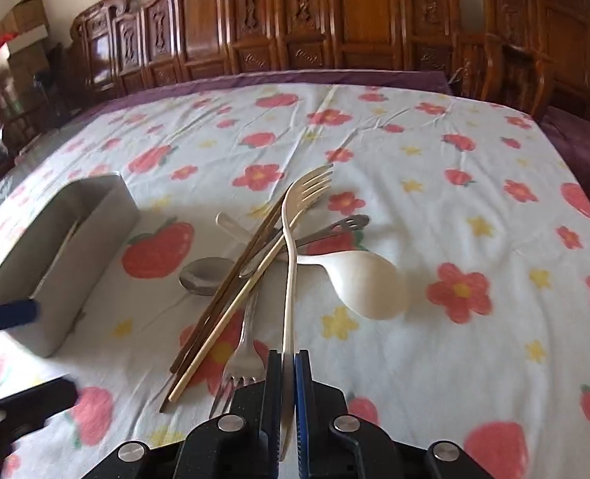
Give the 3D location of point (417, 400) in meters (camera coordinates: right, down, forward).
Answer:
(0.075, 0.095, 0.164)

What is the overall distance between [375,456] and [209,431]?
0.042 metres

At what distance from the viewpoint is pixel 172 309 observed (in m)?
0.236

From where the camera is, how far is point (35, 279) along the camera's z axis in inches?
11.31

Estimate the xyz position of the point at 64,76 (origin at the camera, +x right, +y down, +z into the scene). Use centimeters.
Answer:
(-143.1, -111.0, 144.1)

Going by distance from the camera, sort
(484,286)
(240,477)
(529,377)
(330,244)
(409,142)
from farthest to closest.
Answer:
(409,142)
(330,244)
(484,286)
(529,377)
(240,477)

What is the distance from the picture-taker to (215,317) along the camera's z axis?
0.720ft

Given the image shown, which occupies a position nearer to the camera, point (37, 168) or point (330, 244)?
point (330, 244)

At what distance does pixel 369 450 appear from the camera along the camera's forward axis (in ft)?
0.204

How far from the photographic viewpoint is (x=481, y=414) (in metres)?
0.149

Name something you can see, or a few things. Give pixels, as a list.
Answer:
- cream plastic fork (290,265)

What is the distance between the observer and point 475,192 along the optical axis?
30.2cm

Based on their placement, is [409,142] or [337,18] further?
[337,18]

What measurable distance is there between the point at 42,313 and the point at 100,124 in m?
0.701

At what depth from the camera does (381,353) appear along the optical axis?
0.626 feet

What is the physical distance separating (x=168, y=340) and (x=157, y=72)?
5.128 feet

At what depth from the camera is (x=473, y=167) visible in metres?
0.337

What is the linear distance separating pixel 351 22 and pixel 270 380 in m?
1.282
